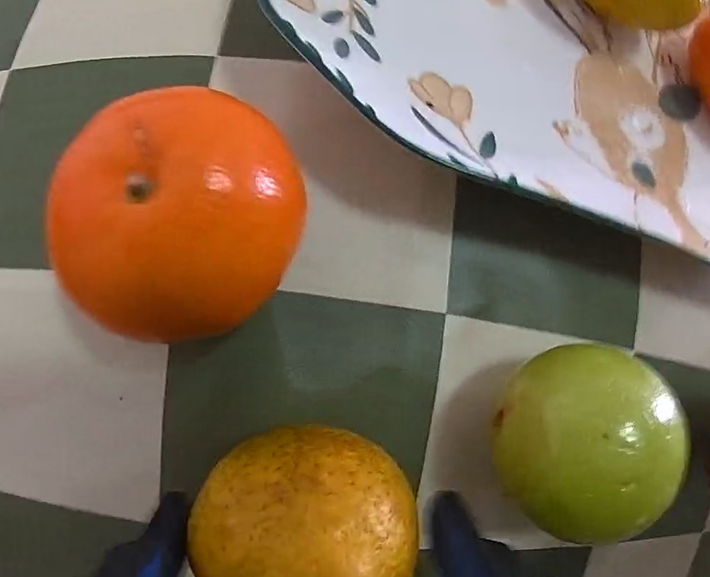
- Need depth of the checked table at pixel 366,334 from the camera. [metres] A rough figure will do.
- That's 0.13 m.
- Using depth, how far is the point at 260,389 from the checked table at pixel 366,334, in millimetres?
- About 34 mm.
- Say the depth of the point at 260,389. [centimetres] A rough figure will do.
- About 12 cm.
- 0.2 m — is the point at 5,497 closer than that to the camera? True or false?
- True
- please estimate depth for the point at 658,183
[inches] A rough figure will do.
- I'd estimate 6 in.
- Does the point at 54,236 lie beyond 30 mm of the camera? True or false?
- True
